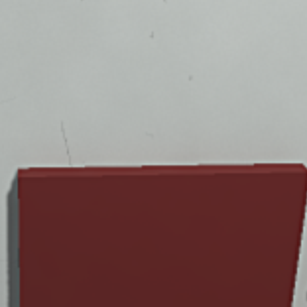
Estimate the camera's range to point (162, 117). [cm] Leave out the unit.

26.0

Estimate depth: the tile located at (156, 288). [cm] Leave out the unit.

26.9

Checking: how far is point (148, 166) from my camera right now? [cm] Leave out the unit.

26.4

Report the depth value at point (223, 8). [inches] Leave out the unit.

9.9

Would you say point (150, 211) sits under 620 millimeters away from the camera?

Yep.

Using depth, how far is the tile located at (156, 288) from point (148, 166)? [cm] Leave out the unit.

4.1

